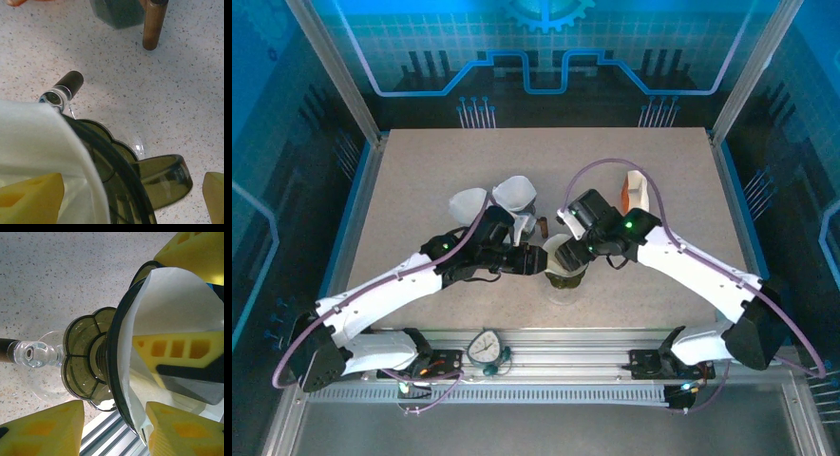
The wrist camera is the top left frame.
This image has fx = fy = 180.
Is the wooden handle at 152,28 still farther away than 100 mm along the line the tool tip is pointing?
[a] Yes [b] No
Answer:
a
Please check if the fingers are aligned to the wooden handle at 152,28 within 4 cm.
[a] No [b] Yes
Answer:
a
